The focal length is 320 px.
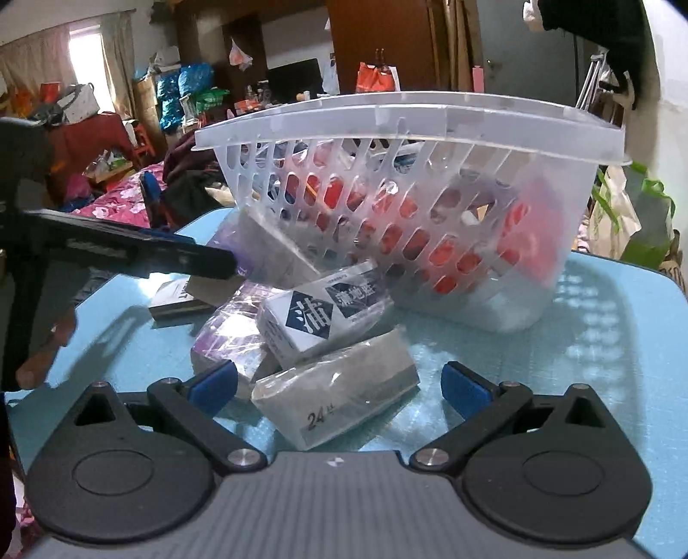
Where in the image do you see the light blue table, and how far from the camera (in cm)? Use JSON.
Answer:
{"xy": [602, 344], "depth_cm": 15.2}

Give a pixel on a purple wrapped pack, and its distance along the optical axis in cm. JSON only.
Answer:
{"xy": [232, 331], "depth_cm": 14.6}

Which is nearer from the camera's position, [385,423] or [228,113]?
[385,423]

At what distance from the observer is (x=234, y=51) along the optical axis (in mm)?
2425

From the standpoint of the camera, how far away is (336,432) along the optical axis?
4.97 inches

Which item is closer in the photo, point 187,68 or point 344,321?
point 344,321

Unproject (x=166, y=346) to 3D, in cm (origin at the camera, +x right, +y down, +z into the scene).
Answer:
(-12.8, 4.4, 20.9)

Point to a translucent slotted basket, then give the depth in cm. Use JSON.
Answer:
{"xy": [494, 267], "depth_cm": 15.4}

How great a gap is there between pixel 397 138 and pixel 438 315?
11.5cm

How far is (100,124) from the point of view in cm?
209.4

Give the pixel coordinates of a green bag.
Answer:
(645, 214)

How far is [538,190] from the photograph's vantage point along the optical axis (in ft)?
0.38

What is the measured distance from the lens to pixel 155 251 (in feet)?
0.51

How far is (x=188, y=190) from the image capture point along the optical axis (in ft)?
3.05

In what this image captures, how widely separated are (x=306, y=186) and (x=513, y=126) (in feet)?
0.41

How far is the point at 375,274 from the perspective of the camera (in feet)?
0.60

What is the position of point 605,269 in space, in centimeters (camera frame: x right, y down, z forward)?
(23.1, -1.5, 20.8)

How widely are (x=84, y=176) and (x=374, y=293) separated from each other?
10.030ft

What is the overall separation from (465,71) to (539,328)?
8.530 feet

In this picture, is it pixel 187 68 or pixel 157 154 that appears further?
pixel 157 154

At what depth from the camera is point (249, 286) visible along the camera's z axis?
0.18m
